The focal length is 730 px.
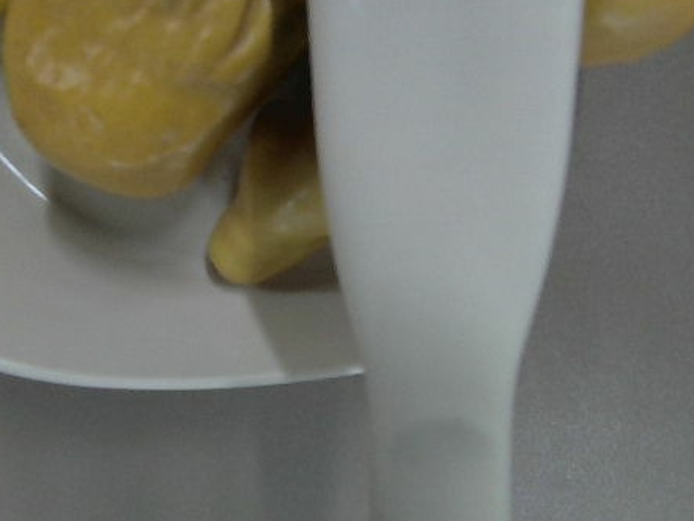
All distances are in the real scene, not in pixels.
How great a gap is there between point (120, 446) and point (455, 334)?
0.543 feet

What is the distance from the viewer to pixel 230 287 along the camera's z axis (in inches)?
7.69

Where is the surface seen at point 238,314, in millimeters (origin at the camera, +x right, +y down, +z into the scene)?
(-28, 14, 189)

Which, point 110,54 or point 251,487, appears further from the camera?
point 251,487

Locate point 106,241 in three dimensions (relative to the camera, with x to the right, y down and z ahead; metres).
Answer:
(-0.066, -0.005, 0.201)

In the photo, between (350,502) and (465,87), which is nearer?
(465,87)

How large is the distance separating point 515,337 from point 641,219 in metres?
0.115

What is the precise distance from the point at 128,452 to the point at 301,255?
0.105m

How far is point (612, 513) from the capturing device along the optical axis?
244mm

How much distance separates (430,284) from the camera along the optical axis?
0.354ft

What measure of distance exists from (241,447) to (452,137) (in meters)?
0.164

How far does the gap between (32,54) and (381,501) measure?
0.364 ft

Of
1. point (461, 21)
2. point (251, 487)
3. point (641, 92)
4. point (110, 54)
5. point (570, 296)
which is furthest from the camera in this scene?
point (251, 487)

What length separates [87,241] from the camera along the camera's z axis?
200 millimetres

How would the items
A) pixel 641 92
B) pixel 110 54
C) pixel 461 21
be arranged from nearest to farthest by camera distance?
pixel 461 21 < pixel 110 54 < pixel 641 92

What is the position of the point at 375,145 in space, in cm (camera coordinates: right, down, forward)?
(0.4, -1.7, 10.6)

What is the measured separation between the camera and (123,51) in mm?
144

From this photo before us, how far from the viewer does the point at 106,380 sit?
169 mm

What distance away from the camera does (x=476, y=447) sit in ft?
0.367

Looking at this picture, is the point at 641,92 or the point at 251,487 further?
the point at 251,487

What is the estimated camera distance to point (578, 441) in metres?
0.234

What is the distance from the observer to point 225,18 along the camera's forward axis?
14.0 cm

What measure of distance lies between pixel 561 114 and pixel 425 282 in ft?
0.106
